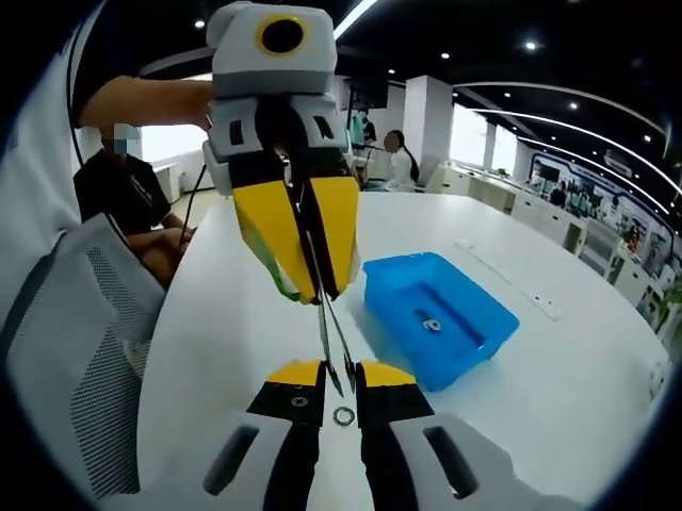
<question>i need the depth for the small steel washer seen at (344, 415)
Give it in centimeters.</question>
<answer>Roughly 15.5 cm.</answer>
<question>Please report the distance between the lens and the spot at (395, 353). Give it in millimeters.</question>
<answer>Looks like 217 mm.</answer>
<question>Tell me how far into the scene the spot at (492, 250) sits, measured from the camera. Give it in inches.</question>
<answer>Somewhere near 18.1 in.</answer>
